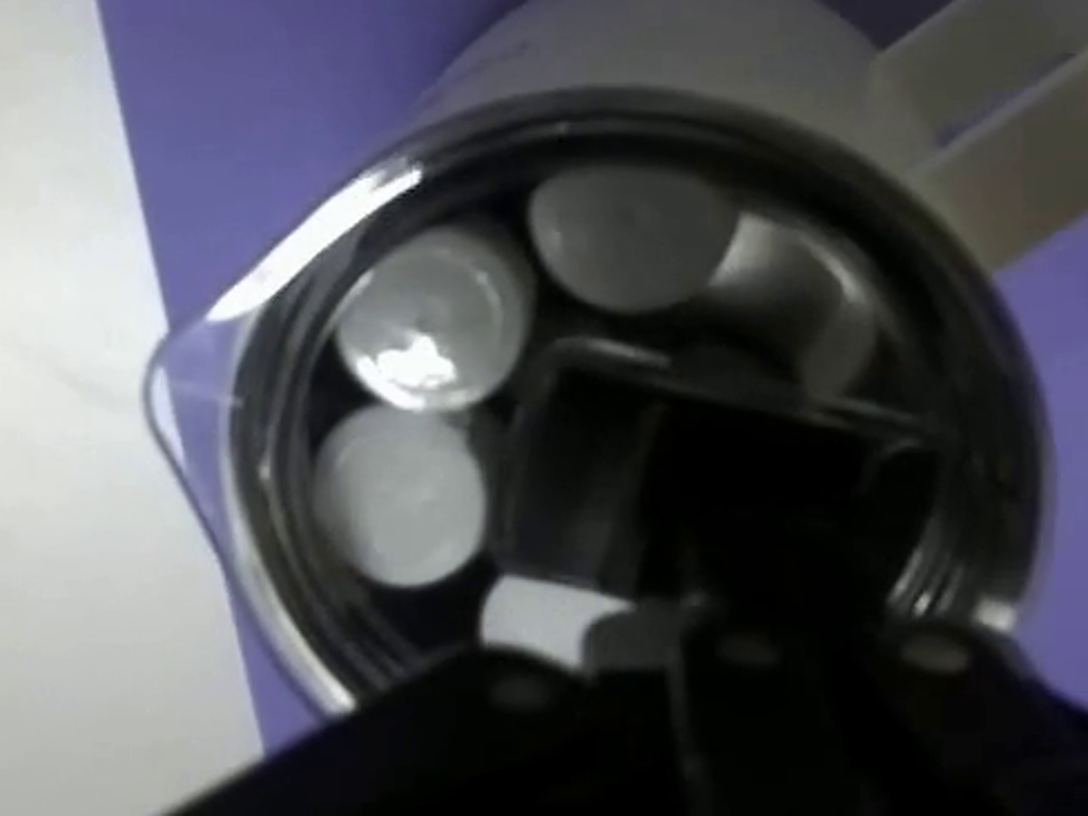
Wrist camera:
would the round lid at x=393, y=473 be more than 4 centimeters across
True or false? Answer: False
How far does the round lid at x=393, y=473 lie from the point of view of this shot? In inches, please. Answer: 7.2
